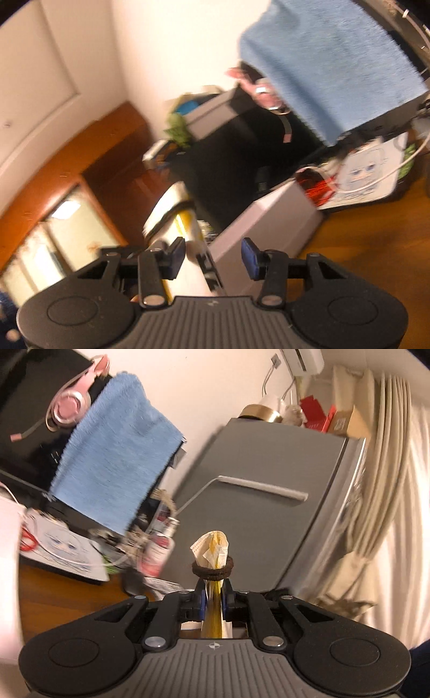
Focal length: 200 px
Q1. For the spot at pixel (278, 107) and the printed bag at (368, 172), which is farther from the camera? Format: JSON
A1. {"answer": "spot at pixel (278, 107)"}

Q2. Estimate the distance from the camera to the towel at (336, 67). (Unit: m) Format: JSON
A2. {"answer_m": 0.30}

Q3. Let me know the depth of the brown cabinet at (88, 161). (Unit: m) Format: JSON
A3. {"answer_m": 1.87}

